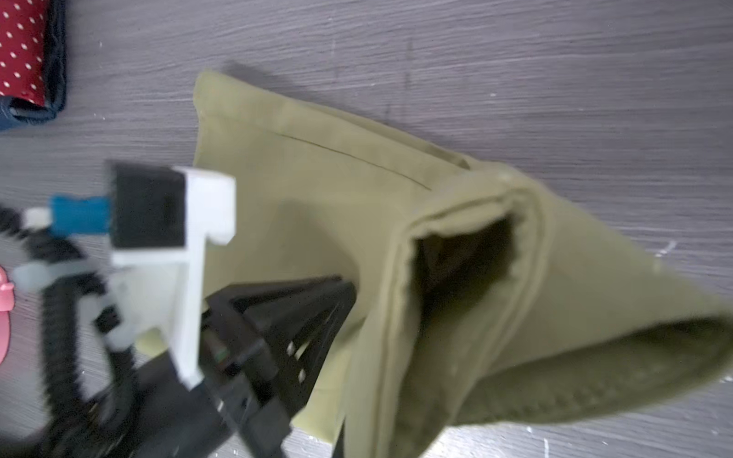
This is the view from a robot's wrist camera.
**Question:** what depth is the spot at pixel [329, 131] at
No need to be exact.
**Answer:** I'd say 0.24 m.

**Question:** What's the distance to the spot at pixel [605, 82] from the camera position? No need to be exact.
**Answer:** The depth is 0.19 m.

**Question:** Guess how far the spot at pixel [47, 258] is from the lens. No need to be exact.
**Answer:** The spot at pixel [47, 258] sits about 0.12 m away.

**Question:** Which is closest to the camera between the spot at pixel [289, 357] and the spot at pixel [328, 50]?
**Answer:** The spot at pixel [289, 357], by the look of it.

**Question:** Depth to the spot at pixel [240, 140], please. No need to be exact.
**Answer:** I'd estimate 0.28 m.

**Question:** How far does the spot at pixel [45, 329] lie from the point of view of this shot? No need to be exact.
**Answer:** The depth is 0.12 m.

**Question:** Tell me how far it is between the spot at pixel [240, 140] and the spot at pixel [329, 131]. No need to be exact.
**Answer:** 0.09 m or so.

